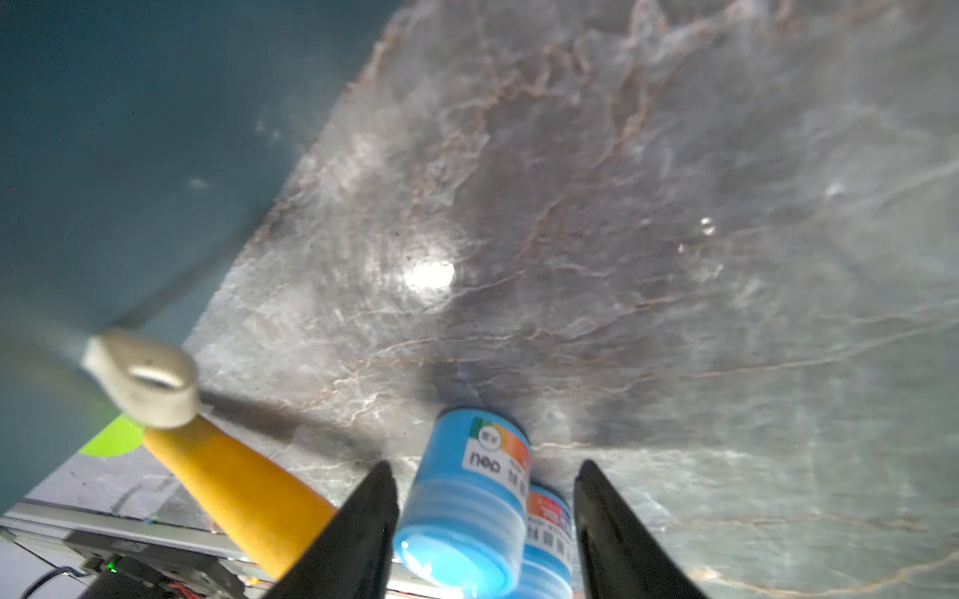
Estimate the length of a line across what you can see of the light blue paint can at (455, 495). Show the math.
Physical span ≈ 3.1 cm
Edge pixels: (414, 481), (525, 521)
Apparent span = √((525 − 414)² + (521 − 481)²) = 118 px
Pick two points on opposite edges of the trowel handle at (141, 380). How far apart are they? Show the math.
Physical span ≈ 1.4 cm
Edge pixels: (129, 416), (155, 341)
Apparent span = √((155 − 129)² + (416 − 341)²) = 79 px
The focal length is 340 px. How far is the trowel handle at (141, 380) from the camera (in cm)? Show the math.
Distance = focal length × physical span ÷ apparent span = 340 × 1.4 ÷ 79 = 6.0 cm
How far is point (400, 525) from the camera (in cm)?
8.5
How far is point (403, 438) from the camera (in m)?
0.12
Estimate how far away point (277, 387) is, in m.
0.12
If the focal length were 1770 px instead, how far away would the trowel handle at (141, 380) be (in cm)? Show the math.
Distance = focal length × physical span ÷ apparent span = 1770 × 1.4 ÷ 79 = 31.4 cm
